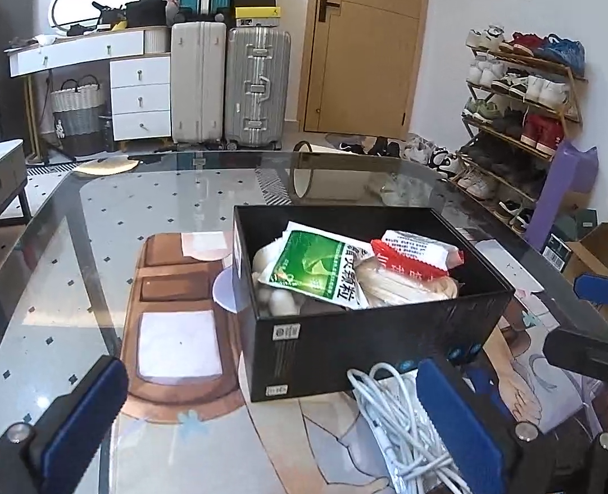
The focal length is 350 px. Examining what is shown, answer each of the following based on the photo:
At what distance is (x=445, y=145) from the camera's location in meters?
2.293

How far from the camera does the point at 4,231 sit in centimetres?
100.9

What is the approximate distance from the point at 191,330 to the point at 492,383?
0.236m

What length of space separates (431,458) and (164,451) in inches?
5.68

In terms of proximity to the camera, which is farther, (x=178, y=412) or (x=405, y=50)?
(x=405, y=50)

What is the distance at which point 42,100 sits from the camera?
1.636 metres

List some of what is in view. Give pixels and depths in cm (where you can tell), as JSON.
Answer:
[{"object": "green packet", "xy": [315, 266], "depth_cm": 22.1}, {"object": "shoe rack", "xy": [523, 109], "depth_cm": 142.7}, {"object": "printed cartoon mat", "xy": [186, 356], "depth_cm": 21.8}, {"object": "black box", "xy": [366, 345], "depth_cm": 18.8}, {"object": "glass table", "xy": [141, 199]}, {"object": "red-and-white packet", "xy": [416, 258], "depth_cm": 22.5}]

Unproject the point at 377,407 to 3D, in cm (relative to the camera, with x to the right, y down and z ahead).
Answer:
(4.4, 9.2, 18.2)

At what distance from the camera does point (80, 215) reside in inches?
14.50

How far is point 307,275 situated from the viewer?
0.702 feet

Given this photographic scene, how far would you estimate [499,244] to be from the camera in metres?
0.429

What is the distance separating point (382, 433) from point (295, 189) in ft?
1.267

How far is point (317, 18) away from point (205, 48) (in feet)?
3.049

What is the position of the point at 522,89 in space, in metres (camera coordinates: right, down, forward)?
(1.058, -0.752, 1.285)

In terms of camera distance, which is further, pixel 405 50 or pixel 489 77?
pixel 405 50

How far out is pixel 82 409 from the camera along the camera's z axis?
7.0 cm

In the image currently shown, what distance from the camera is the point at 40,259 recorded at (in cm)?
28.5

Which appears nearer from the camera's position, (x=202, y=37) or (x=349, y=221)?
(x=349, y=221)
